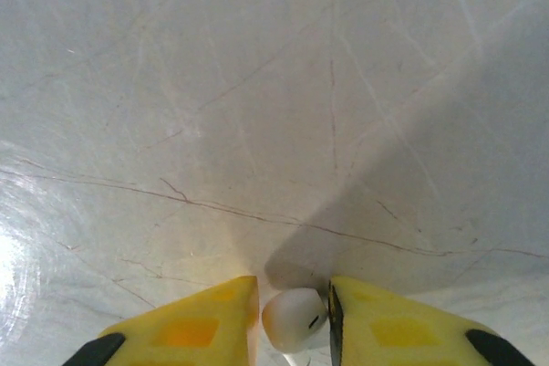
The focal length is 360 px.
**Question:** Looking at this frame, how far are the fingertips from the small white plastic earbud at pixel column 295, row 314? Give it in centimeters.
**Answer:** Close to 0.7 cm.

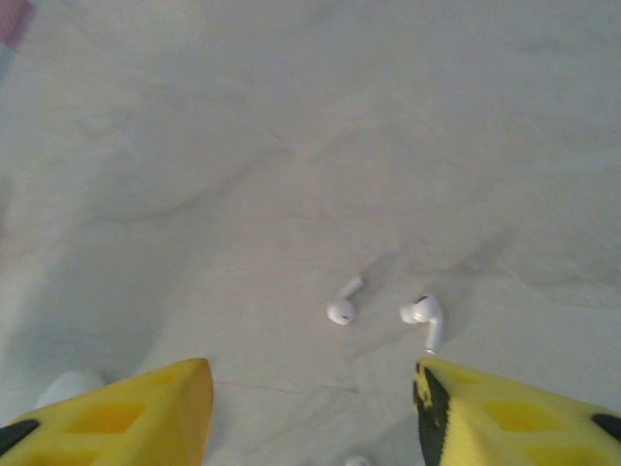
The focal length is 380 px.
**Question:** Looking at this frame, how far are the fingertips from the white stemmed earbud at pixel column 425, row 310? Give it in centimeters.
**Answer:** Close to 13.7 cm.

